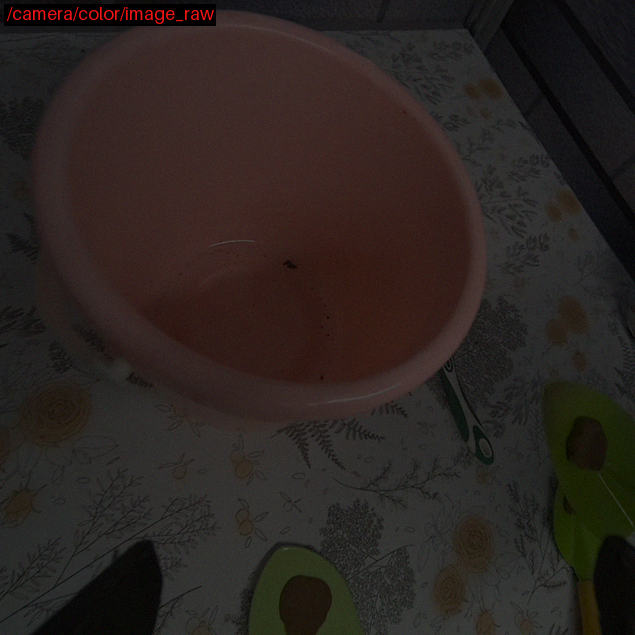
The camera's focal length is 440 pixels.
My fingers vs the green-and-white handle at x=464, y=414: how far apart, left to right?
It's 0.084 m right.

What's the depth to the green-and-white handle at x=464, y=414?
The camera is 0.404 m from the green-and-white handle at x=464, y=414.

